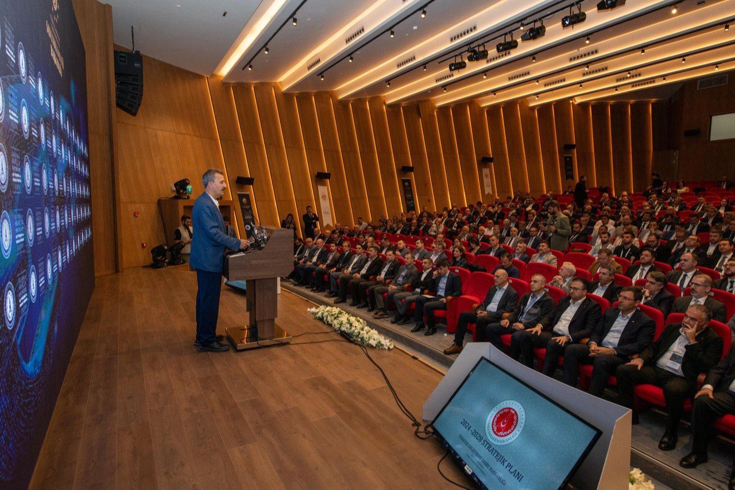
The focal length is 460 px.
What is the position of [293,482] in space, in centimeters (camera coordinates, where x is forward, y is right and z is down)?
(214, -34, 110)

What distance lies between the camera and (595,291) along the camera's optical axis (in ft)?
14.7

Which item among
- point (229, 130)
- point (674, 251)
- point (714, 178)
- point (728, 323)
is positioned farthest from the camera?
point (714, 178)

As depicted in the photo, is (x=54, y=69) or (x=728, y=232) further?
(x=728, y=232)

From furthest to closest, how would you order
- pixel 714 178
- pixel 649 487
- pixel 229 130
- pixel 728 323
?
pixel 714 178 → pixel 229 130 → pixel 728 323 → pixel 649 487

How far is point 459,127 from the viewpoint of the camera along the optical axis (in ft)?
54.7

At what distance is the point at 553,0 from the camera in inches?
295

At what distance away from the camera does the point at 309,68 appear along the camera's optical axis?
10914 millimetres

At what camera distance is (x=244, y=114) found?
1207cm

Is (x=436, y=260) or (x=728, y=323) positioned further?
(x=436, y=260)

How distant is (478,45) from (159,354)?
9.22 m

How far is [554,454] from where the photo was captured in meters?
1.76

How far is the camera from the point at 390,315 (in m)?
5.99

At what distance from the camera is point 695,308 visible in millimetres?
2941

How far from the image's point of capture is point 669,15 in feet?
30.0

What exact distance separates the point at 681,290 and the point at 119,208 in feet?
29.2

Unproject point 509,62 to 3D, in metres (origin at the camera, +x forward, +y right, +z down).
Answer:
(11.17, 3.44, -4.44)

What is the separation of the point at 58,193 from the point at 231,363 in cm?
176

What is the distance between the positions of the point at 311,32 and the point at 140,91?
370 cm

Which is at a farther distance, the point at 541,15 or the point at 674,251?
the point at 541,15

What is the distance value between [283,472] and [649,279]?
10.9 feet

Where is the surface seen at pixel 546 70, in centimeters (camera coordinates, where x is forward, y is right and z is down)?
(1233, 479, -466)

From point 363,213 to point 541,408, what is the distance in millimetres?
12780
